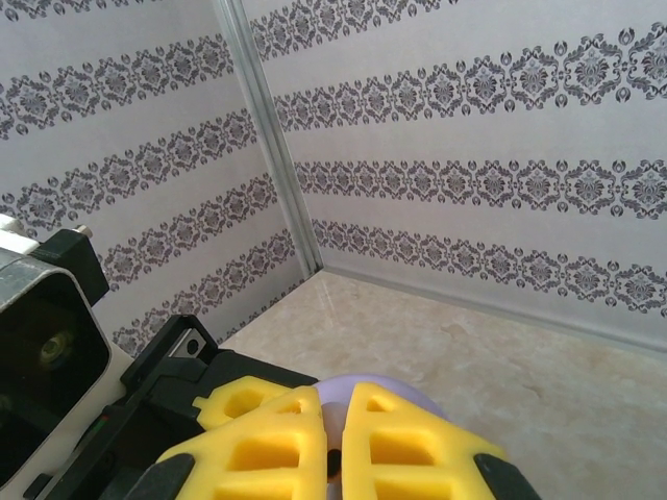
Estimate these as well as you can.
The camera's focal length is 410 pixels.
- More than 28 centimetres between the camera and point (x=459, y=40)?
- yes
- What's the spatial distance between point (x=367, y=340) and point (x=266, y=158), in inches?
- roughly 17.1 inches
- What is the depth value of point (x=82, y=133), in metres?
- roughly 0.621 metres
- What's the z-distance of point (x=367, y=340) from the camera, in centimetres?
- roughly 67.1 centimetres
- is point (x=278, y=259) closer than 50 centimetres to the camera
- no
